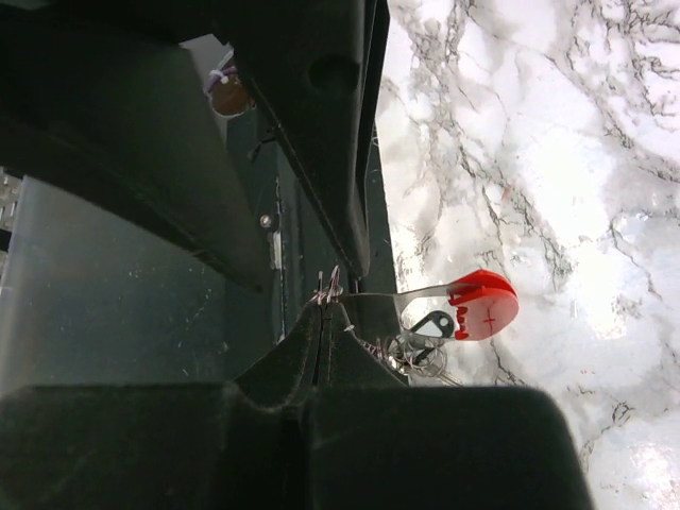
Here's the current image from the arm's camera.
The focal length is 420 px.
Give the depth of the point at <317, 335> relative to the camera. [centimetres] It's 11.0 cm away.
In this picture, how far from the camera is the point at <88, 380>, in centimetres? That's 43.1 cm.
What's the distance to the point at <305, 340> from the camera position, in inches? About 4.1 in.
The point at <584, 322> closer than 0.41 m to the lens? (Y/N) Y
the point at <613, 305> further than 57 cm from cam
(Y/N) N
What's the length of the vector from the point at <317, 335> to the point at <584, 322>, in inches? 8.5 in or so.
